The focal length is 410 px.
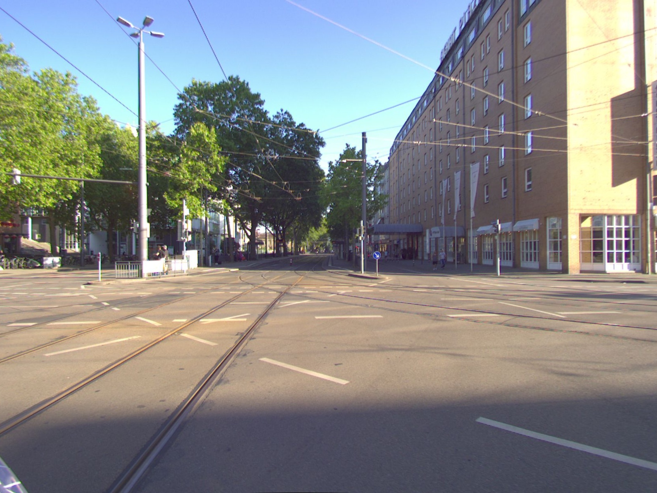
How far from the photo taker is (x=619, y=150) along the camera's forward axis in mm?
28202

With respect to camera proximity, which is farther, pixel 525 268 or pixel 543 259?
pixel 525 268

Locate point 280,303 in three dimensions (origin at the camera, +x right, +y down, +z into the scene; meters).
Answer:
(-1.49, 1.70, 12.43)

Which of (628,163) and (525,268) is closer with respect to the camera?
(628,163)

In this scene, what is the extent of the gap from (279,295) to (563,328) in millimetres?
9390

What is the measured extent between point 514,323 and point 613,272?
2407 cm

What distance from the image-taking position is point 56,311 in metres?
10.6

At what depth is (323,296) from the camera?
47.5ft

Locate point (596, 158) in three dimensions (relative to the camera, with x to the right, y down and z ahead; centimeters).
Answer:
(1744, -559, 2787)

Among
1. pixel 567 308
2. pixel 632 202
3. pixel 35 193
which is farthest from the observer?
pixel 35 193

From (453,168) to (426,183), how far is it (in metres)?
12.8

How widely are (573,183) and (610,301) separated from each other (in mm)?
17478

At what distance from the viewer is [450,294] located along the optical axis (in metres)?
15.1

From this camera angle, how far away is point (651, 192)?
92.6 ft

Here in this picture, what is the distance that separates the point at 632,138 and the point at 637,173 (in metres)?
2.32

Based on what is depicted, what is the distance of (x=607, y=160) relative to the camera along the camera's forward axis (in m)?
28.1

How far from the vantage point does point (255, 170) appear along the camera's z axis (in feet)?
143

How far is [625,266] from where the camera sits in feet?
92.5

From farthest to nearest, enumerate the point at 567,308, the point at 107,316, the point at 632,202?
the point at 632,202, the point at 567,308, the point at 107,316

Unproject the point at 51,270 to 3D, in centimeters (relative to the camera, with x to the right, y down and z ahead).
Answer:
(-2556, 215, 3631)

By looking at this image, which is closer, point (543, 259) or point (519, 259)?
point (543, 259)

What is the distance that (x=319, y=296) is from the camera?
14.5 meters

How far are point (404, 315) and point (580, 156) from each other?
78.9ft
